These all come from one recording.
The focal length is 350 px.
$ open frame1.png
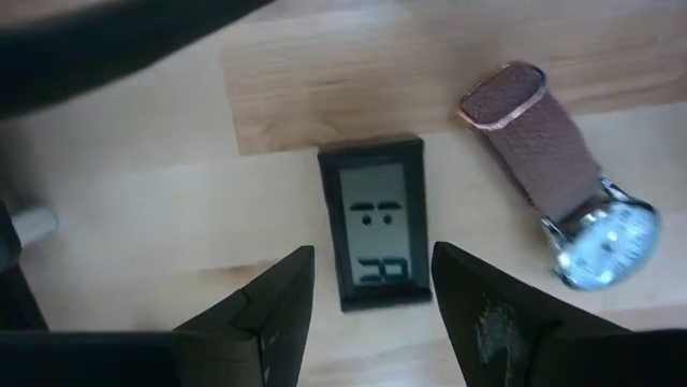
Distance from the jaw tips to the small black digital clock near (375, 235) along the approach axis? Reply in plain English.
The small black digital clock near (375, 235): 15 mm.

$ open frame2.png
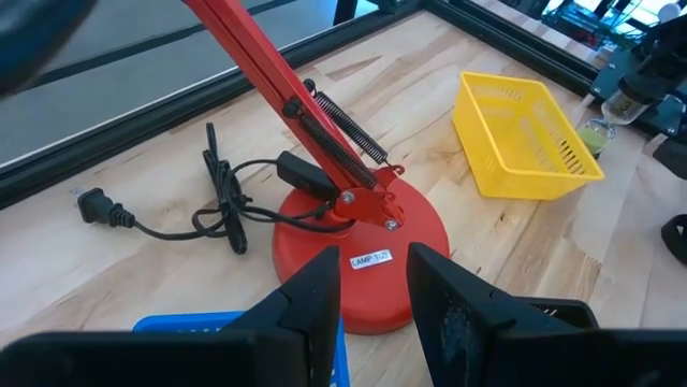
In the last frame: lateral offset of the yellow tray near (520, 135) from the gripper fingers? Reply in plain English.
Around 209 mm right.

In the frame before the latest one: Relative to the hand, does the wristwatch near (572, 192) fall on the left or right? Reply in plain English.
For the wristwatch near (572, 192), it's right.

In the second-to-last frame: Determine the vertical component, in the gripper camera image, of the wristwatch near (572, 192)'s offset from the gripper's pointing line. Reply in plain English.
Looks like 17 mm up.

